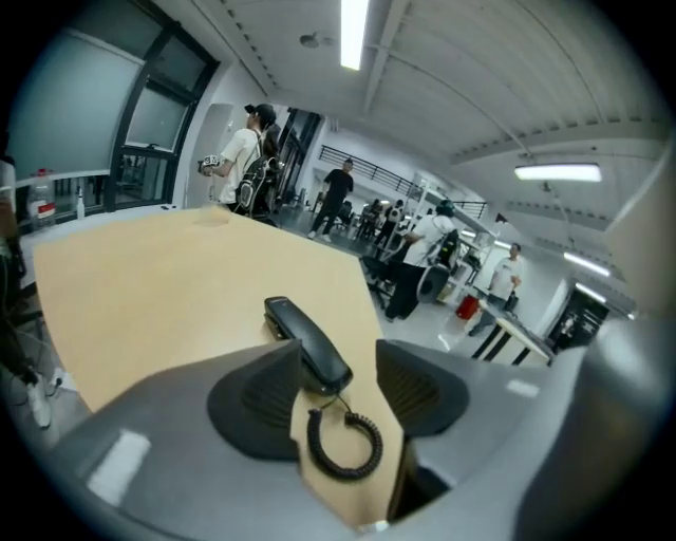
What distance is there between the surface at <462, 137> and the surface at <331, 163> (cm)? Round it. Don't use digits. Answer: Four hundred seventy centimetres
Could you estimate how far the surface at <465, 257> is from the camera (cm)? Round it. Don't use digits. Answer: Two hundred fifty-nine centimetres
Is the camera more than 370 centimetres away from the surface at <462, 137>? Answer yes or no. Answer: No
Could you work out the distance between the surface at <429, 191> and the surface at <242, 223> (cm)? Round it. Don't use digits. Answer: Two hundred forty-two centimetres
